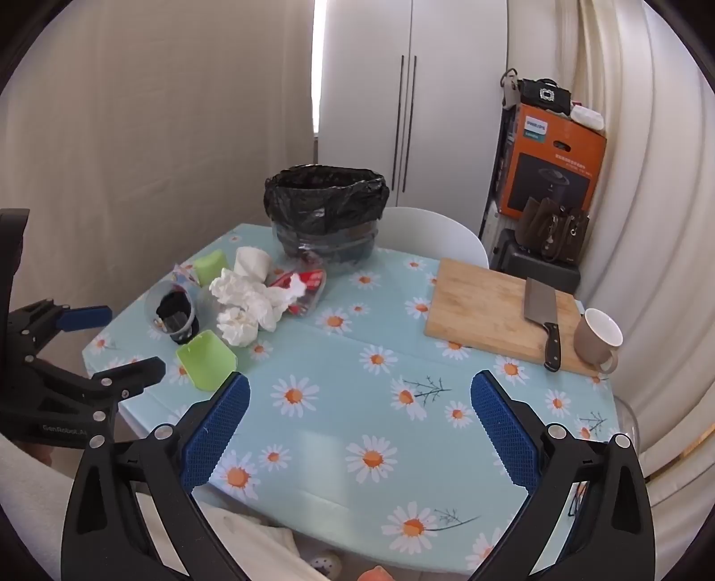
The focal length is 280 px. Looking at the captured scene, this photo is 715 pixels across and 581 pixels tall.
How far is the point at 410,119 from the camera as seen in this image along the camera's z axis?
1192 millimetres

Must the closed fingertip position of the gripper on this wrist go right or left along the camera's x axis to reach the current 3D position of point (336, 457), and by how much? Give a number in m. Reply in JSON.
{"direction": "left", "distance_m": 0.024}

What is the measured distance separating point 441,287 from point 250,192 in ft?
3.020

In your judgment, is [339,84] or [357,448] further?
[339,84]

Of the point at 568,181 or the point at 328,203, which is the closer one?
the point at 328,203

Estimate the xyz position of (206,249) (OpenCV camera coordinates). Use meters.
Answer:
(-0.402, -0.129, 0.653)

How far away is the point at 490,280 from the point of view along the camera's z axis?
1.809 feet

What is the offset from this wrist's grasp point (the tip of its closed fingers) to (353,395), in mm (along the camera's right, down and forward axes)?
(-5, 94, 221)

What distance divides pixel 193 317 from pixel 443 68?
1.474 meters

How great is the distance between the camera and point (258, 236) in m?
0.713

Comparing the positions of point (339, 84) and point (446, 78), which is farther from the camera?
point (339, 84)

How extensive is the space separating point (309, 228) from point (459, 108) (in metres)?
1.179

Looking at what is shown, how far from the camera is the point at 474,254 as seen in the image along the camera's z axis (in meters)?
0.633

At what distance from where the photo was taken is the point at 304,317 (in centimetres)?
46.7

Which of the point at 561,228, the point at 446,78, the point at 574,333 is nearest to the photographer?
the point at 574,333

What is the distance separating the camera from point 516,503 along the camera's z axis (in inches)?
8.53

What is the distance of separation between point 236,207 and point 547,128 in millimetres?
1327

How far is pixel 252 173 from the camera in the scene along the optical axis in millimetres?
1021

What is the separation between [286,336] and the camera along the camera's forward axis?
0.429 m

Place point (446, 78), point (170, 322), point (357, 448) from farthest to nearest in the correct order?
point (446, 78)
point (170, 322)
point (357, 448)

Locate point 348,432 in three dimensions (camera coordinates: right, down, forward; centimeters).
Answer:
(-0.9, 16.5, 30.6)

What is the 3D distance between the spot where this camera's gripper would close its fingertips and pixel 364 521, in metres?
0.218

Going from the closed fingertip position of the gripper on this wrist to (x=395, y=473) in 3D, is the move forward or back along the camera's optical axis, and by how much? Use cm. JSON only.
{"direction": "forward", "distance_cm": 13.6}

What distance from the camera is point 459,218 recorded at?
1.422 meters

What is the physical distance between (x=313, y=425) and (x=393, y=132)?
4.677ft

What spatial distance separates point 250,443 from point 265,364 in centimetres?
12.7

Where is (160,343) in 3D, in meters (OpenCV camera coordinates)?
(-0.346, 0.082, 0.392)
